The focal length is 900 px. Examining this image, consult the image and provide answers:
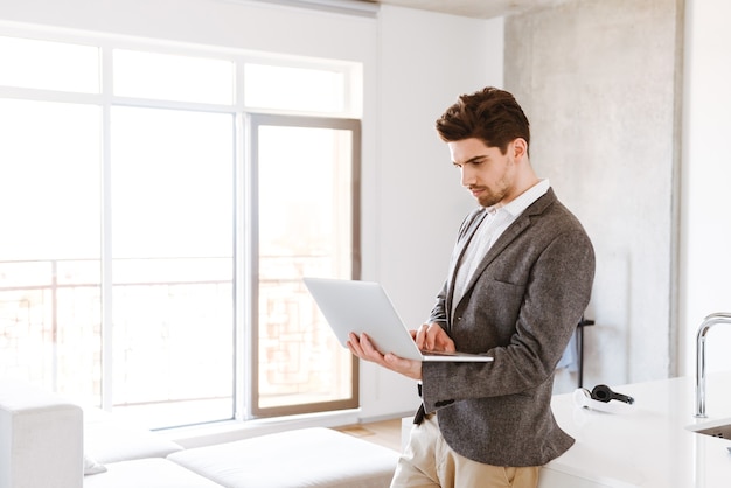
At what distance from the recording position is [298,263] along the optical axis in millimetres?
5750

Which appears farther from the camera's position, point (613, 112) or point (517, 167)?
point (613, 112)

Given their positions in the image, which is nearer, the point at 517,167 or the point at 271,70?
the point at 517,167

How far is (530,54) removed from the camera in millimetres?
6055

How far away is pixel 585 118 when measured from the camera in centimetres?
566

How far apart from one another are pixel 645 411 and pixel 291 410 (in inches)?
138

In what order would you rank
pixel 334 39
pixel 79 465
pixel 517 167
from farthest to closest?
pixel 334 39, pixel 79 465, pixel 517 167

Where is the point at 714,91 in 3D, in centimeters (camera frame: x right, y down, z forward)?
(190, -83, 495)

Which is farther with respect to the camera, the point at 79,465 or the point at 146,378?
the point at 146,378

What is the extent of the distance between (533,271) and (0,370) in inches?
146

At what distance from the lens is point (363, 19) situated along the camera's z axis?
588cm

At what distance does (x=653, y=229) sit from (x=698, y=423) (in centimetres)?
307

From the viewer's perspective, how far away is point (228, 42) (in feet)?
17.5

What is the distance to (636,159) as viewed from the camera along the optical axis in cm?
532

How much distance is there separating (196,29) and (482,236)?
3634 millimetres

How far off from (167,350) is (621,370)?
2714mm

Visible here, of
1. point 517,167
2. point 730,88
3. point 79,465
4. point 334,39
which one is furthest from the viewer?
point 334,39

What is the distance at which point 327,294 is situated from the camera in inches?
76.5

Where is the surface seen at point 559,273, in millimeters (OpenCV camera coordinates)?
(387, 59, 1803)

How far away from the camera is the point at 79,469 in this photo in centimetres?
273

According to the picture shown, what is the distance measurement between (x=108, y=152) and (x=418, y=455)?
354 centimetres

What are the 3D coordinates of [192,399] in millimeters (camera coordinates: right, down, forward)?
(-1047, 941, 5465)

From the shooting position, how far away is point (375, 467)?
130 inches
